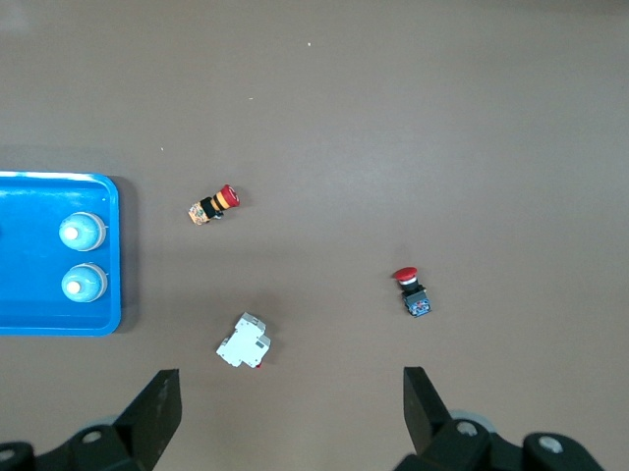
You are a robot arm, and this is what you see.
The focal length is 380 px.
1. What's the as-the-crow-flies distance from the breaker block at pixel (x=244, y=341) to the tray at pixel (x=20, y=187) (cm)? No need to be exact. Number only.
45
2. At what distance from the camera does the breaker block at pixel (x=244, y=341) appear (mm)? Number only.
616
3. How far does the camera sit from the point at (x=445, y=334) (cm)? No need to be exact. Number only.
66
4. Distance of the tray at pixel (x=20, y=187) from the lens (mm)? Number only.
617
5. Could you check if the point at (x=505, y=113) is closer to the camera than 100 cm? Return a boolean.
True
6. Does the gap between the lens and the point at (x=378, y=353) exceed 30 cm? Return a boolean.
True
